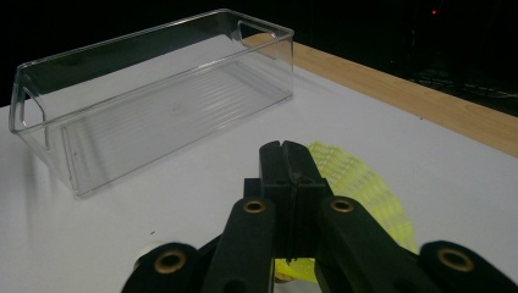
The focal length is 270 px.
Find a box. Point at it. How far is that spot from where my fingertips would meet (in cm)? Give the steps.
Where the fingertips would meet: at (279, 166), depth ≈ 11.2 cm
Box: at (117, 100), depth ≈ 20.6 cm
Ahead = object depth − fingertip depth = 20.6 − 11.2 = 9.4 cm
Right of the fingertips ≈ -11.8 cm
Down from the fingertips ≈ -4.5 cm
Total distance = √(ahead² + right² + down²) = √(9.4² + (-11.8)² + (-4.5)²) = 15.7 cm
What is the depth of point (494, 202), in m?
0.19
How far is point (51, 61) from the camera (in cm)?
29.0
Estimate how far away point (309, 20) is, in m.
1.30
